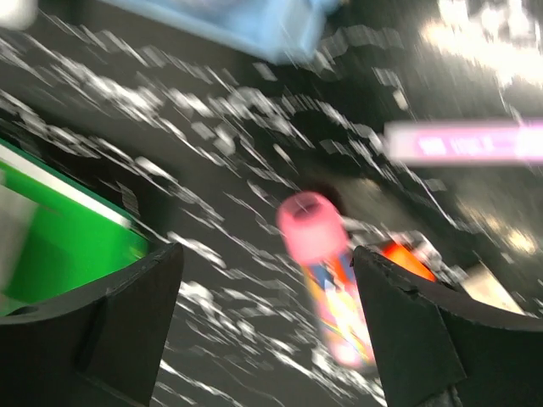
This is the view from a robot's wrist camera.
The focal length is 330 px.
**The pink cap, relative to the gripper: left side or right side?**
Right.

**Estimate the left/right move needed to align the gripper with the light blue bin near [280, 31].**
5 millimetres right.

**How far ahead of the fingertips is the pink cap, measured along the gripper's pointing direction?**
Approximately 54 millimetres.

